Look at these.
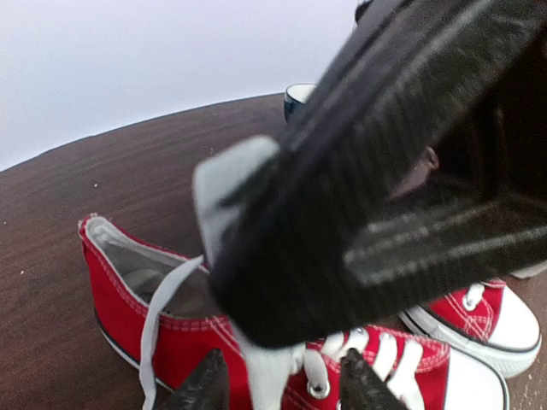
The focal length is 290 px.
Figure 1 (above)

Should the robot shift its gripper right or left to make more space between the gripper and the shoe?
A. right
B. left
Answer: A. right
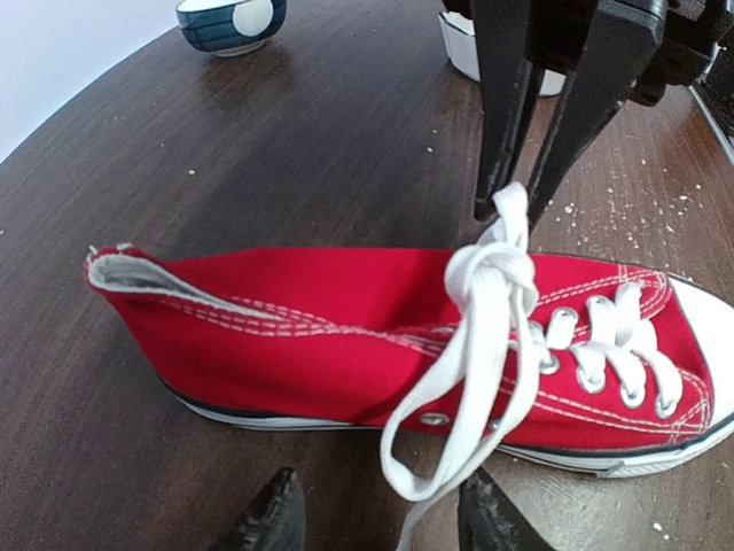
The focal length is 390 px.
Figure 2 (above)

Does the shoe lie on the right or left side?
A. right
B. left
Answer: A. right
